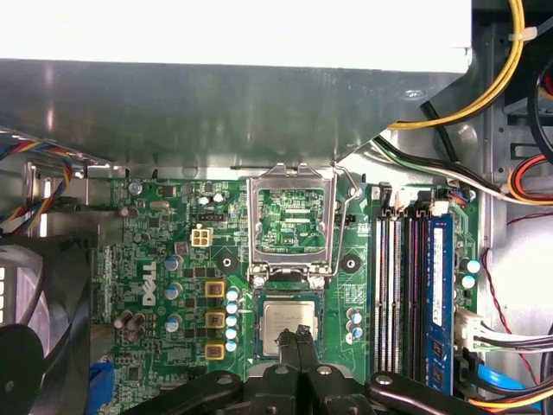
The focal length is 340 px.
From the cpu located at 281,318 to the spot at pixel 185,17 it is 17.1 cm.
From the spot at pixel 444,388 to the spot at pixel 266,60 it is 19.2 cm.
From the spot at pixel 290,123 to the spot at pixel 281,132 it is 1.3 cm.
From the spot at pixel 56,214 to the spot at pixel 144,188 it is 4.9 cm.
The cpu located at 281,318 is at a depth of 20.2 cm.
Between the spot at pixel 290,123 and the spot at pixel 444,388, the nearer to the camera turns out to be the spot at pixel 290,123.
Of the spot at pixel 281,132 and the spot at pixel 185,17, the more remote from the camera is the spot at pixel 281,132.
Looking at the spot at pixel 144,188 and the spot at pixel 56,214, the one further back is the spot at pixel 144,188.
